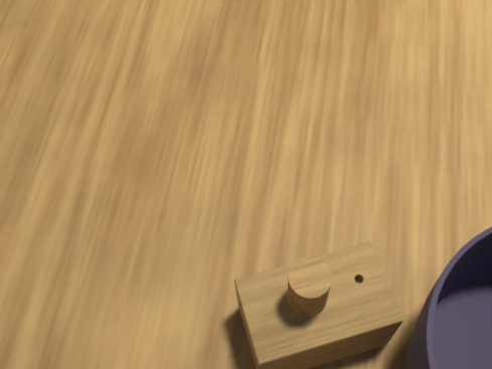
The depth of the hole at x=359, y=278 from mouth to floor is 6 millimetres.
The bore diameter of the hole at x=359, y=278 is 4 millimetres.
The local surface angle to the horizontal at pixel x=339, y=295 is 0 degrees.
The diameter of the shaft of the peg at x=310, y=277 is 18 millimetres.
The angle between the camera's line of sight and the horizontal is 61 degrees.
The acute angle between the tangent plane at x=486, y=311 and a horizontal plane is 0 degrees.
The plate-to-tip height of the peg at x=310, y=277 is 27 millimetres.
